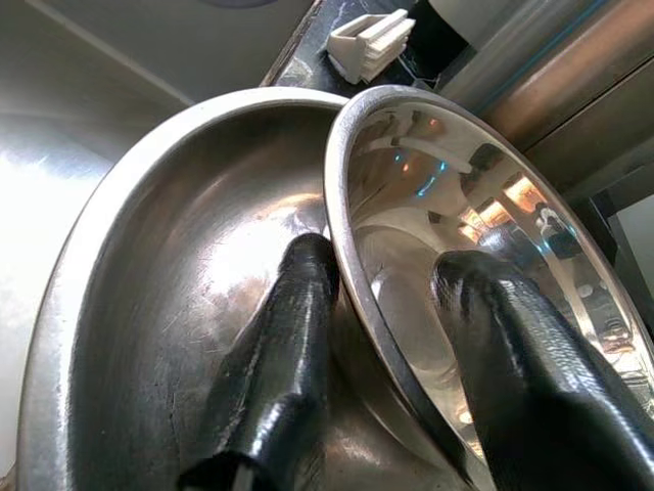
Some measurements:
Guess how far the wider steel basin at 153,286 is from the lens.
9.9 cm
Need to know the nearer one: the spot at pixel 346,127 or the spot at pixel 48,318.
the spot at pixel 48,318
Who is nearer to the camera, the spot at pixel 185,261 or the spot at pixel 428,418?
the spot at pixel 428,418
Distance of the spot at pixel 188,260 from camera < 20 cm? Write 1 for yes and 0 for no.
1
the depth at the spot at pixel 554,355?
6.0 cm
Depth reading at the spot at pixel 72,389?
6.7 cm
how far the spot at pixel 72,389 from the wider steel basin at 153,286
3.4 cm
